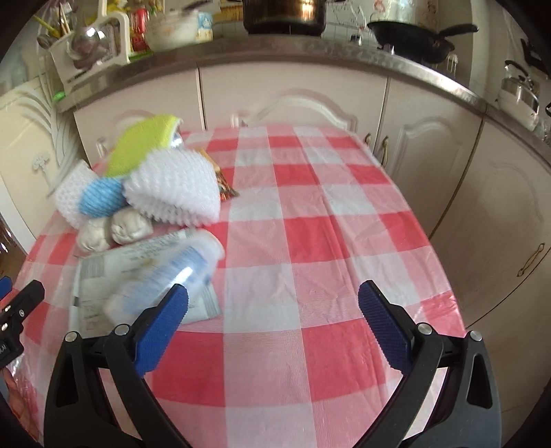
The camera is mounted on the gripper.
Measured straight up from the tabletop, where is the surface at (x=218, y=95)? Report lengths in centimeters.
7.4 centimetres

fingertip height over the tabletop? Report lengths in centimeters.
3.3 centimetres

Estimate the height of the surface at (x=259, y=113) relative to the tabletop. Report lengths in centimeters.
2.7 centimetres

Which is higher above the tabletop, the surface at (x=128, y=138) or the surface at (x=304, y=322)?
the surface at (x=128, y=138)

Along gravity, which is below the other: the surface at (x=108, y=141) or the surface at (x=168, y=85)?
the surface at (x=108, y=141)

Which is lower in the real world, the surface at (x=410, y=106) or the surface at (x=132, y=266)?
the surface at (x=132, y=266)

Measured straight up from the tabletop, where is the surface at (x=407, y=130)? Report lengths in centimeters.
1.8 centimetres

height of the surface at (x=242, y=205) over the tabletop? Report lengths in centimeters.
0.0 centimetres

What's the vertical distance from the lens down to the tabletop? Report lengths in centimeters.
15.1 centimetres

